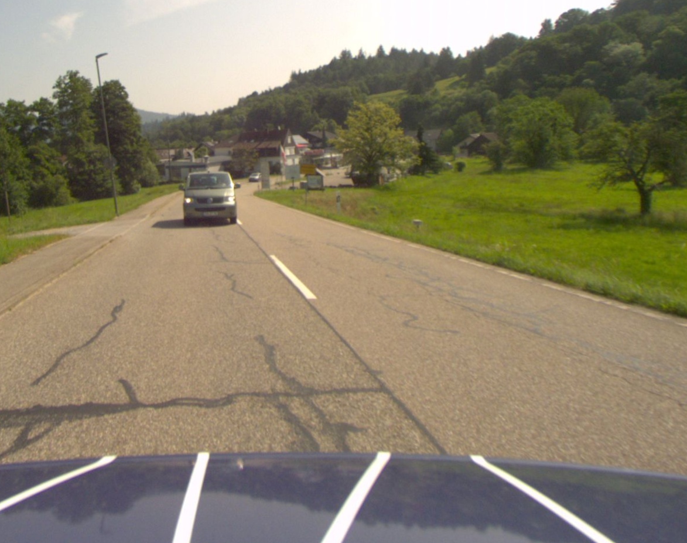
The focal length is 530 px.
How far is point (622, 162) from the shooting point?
39.4 meters

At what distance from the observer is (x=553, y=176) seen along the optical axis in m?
79.4

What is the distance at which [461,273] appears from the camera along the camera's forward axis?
1089 centimetres

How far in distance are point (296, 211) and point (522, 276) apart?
19428 millimetres

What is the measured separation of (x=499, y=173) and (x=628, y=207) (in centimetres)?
4415

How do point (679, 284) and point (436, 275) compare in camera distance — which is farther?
point (679, 284)

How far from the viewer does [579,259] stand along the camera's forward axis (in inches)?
1127

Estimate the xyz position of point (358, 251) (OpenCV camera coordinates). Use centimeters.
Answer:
(21, -50, 1339)

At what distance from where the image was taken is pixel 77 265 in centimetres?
977

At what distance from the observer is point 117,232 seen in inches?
677

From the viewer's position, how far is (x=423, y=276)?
34.1 feet

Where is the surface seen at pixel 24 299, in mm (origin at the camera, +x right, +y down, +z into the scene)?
(-4511, 472, 6863)

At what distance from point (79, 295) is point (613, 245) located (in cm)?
3042

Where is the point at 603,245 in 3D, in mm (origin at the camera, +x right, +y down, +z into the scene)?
(12861, -1701, 32515)

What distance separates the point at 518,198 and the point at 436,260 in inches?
1752

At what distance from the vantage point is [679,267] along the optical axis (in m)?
27.3

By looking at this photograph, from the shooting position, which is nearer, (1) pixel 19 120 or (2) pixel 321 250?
(2) pixel 321 250

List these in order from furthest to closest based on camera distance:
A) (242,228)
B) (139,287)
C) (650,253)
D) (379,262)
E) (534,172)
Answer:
1. (534,172)
2. (650,253)
3. (242,228)
4. (379,262)
5. (139,287)

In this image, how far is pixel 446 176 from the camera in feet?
275

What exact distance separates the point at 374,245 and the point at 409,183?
207ft

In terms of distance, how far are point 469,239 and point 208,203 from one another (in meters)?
18.7

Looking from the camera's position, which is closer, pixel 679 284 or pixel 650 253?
pixel 679 284

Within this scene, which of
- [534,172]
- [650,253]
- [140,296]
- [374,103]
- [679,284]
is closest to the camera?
[140,296]
